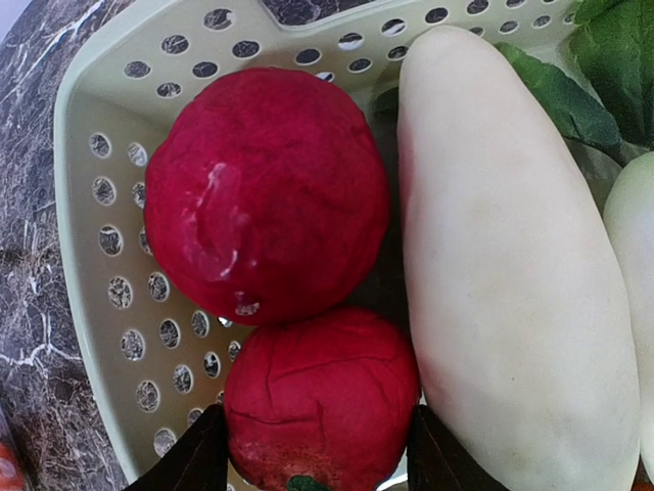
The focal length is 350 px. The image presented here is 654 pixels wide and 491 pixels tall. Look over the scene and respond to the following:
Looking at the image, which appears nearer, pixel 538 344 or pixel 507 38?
pixel 538 344

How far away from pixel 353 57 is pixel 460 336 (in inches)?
3.61

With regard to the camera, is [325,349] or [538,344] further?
[325,349]

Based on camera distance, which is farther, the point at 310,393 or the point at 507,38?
the point at 507,38

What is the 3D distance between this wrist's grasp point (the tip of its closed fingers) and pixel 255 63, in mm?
111

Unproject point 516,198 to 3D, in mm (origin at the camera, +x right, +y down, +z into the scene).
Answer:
(45, -11, 71)

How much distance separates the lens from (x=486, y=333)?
7.0 centimetres

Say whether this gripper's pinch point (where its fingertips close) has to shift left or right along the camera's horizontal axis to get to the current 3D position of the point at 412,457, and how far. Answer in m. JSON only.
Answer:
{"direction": "right", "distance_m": 0.027}

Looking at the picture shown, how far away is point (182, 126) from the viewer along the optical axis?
0.262 ft

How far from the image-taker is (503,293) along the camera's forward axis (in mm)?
69

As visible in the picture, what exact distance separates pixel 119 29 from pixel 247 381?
0.101 metres

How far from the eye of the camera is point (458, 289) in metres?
0.075

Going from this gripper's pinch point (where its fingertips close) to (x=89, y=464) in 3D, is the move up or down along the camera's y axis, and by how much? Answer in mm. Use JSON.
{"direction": "down", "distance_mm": 118}

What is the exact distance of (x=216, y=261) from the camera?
7.6cm

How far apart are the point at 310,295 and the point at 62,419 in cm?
26.1

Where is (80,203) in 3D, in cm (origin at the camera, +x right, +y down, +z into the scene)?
(-6.6, -1.2, 8.1)

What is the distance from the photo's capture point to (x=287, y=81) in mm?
83

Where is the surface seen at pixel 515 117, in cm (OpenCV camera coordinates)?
(4.9, -3.2, 7.3)

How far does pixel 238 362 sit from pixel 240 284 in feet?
0.091

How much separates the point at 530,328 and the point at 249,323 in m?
0.069

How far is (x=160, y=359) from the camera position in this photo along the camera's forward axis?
0.316 feet

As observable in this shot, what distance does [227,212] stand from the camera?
74 mm

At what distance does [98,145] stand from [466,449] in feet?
0.432

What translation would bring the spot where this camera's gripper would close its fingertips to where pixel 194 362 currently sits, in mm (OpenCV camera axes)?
(-42, -13, 15)

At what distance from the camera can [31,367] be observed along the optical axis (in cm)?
21.2
